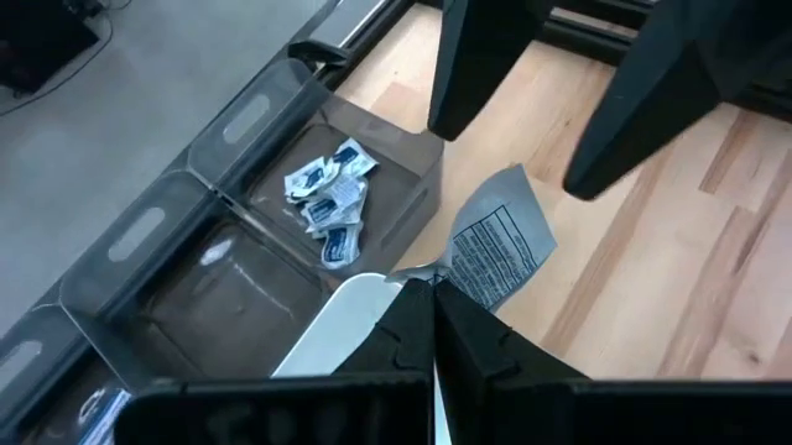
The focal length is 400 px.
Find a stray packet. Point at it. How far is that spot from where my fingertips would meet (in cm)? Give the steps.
Where the fingertips would meet: pixel (436, 296), depth ≈ 11.0 cm
Stray packet: pixel (339, 251), depth ≈ 35.8 cm
Forward = object depth − fingertip depth = 35.8 − 11.0 = 24.8 cm
Right of the fingertips ≈ -6.3 cm
Down from the fingertips ≈ 0.3 cm
Total distance = √(forward² + right² + down²) = √(24.8² + (-6.3)² + 0.3²) = 25.6 cm
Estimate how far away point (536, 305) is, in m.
0.32
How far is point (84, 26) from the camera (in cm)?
207.7
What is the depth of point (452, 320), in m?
0.08
